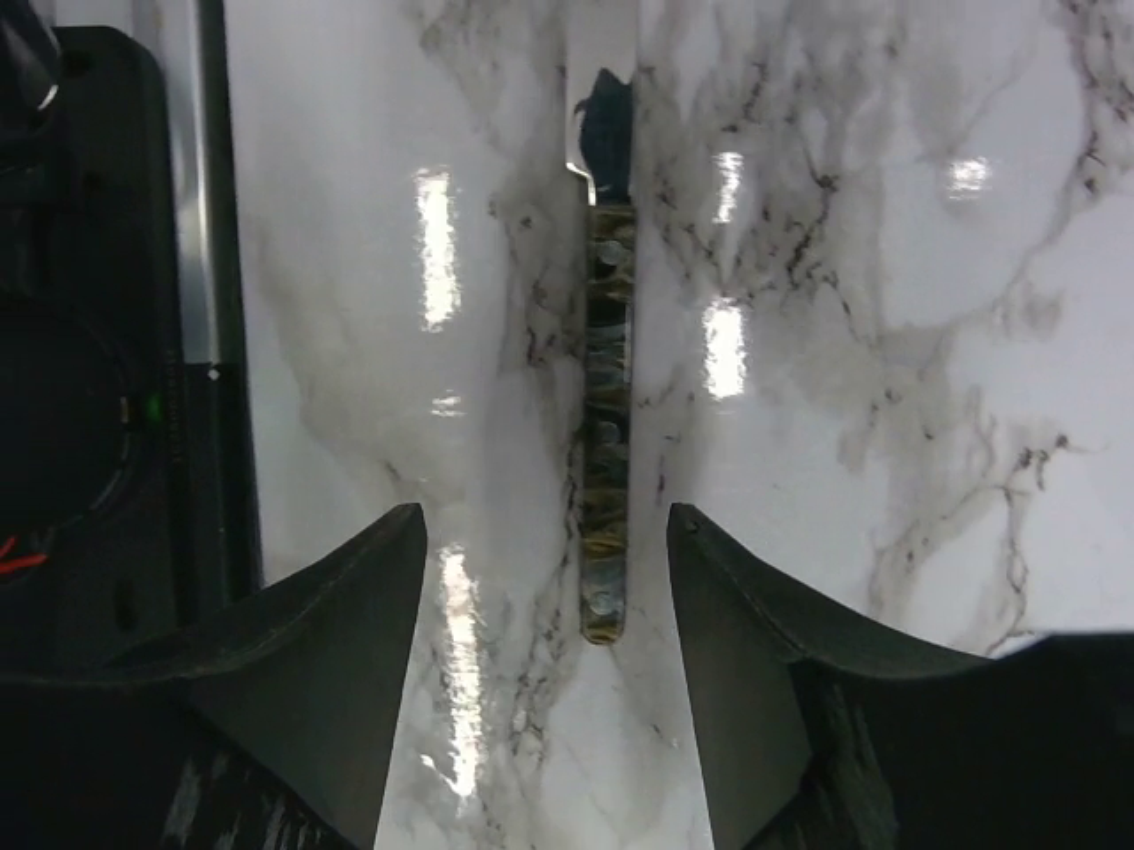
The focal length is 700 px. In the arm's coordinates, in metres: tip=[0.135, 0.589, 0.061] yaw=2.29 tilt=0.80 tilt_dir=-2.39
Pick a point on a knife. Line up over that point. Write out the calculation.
Knife: pixel (599, 25)
Spot straight below the gripper: (556, 489)
Error right in the picture: about 0.014 m
Error up in the picture: about 0.122 m
Picture right, in the arm's axes = (cos(yaw), sin(yaw)) = (cos(2.29), sin(2.29)) = (-0.659, 0.752)
Picture up, in the arm's axes = (-sin(yaw), cos(yaw)) = (-0.752, -0.659)
Move = error right * picture right + error up * picture up = 0.014 * (-0.659, 0.752) + 0.122 * (-0.752, -0.659) = (-0.101, -0.070) m
Target = tip + move = (0.135, 0.589) + (-0.101, -0.070) = (0.034, 0.519) m
Length of the move = sqrt((-0.101)^2 + (-0.070)^2) = 0.123 m
Lined up already (within 0.02 m)? 0.123 >= 0.02, so no
